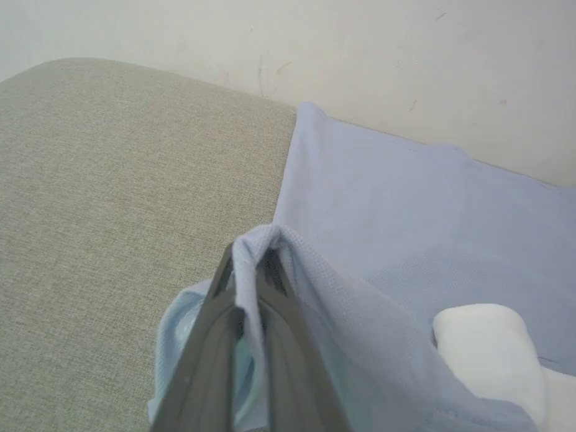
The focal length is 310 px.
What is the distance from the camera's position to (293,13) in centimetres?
45.4

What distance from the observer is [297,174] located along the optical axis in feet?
0.91

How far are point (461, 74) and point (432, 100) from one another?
0.176 feet

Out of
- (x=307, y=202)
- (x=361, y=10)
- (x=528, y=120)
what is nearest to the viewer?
(x=307, y=202)

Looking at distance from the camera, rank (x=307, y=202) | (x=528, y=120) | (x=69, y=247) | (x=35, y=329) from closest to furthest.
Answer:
1. (x=35, y=329)
2. (x=69, y=247)
3. (x=307, y=202)
4. (x=528, y=120)

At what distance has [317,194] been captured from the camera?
26.7 centimetres

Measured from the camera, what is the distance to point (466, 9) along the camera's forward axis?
0.42 meters

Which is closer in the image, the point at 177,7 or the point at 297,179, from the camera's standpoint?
the point at 297,179

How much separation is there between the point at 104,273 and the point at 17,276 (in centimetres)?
5.1

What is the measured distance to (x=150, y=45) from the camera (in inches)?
20.29

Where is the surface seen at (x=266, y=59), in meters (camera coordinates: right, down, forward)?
(-0.037, -0.263, 0.509)

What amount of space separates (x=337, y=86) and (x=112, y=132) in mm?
379

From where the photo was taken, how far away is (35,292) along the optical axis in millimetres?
168

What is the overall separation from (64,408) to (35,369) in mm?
27

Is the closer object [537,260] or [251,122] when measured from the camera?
[537,260]

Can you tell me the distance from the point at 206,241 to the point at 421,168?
0.23m

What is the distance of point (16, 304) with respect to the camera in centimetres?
16.2

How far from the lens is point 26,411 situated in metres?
0.14

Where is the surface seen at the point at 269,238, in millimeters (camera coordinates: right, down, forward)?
(-6, 7, 91)

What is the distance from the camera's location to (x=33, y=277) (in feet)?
0.57

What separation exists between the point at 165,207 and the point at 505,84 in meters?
0.54

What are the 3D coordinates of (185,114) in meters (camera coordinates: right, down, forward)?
(-0.112, -0.110, 0.324)

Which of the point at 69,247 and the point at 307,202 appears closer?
the point at 69,247
